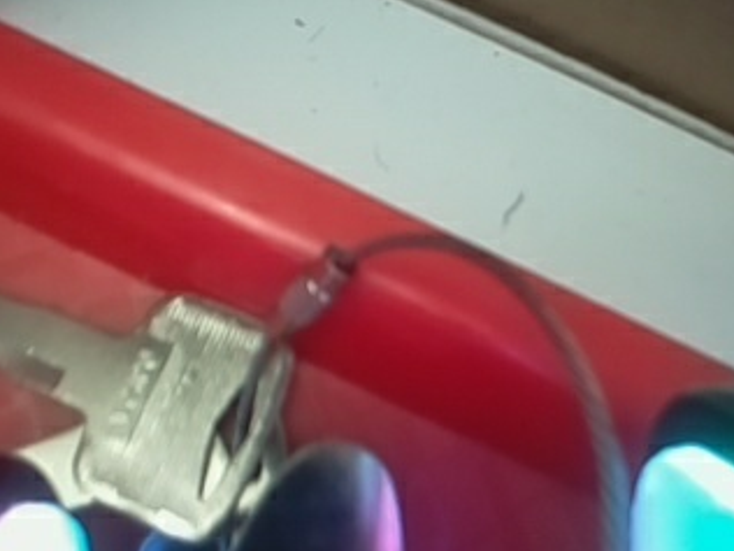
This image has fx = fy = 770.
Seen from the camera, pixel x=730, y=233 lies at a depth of 11 centimeters.
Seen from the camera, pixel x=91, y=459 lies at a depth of 9 centimeters.
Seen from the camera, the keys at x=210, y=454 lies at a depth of 9 centimeters.
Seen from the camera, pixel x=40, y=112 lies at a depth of 8 centimeters.
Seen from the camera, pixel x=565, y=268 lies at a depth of 11 centimeters.
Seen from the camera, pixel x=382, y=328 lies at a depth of 9 centimeters.
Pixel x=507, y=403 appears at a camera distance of 9 centimeters.
